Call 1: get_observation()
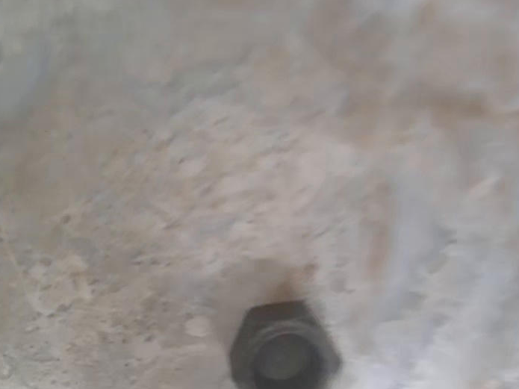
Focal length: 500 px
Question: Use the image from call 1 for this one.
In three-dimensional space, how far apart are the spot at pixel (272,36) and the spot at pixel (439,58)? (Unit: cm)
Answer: approx 3.3 centimetres

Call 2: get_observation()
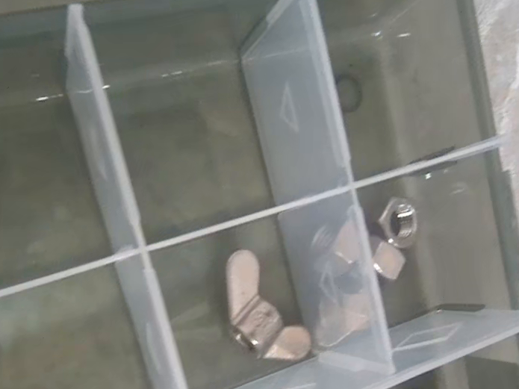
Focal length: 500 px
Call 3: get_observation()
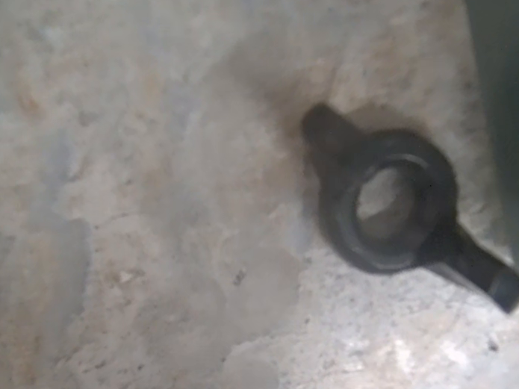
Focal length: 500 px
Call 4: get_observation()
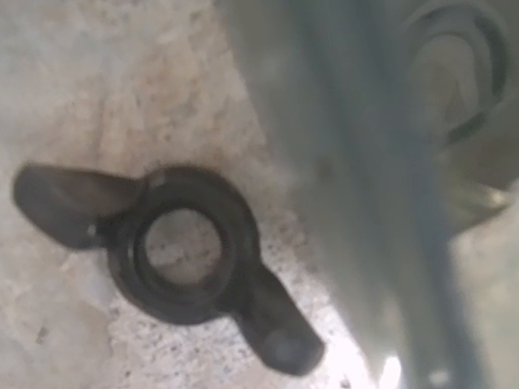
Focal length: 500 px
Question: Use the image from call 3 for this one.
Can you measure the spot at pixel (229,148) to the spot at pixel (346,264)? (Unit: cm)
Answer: The distance is about 2.7 centimetres.

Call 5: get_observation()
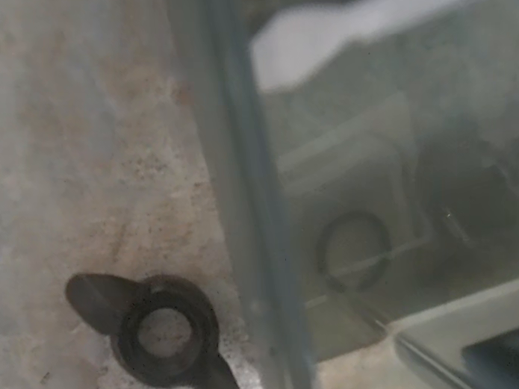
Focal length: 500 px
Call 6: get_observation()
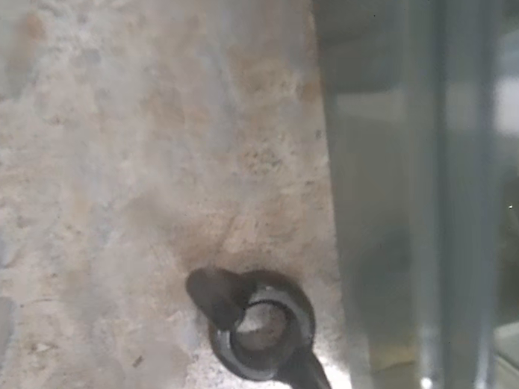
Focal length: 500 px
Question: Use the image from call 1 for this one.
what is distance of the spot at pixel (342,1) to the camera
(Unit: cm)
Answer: It's about 10.5 centimetres away.

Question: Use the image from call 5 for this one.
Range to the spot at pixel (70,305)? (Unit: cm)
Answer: 9.3 centimetres or so.

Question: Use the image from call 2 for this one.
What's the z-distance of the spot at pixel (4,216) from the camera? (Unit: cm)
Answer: About 17.4 centimetres.

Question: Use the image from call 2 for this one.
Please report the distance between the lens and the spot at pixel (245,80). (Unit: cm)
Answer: It's about 22.3 centimetres away.

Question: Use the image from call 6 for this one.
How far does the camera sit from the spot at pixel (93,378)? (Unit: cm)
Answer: The depth is 9.5 centimetres.

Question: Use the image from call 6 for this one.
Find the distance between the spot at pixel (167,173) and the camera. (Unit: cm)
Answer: 9.2 centimetres.

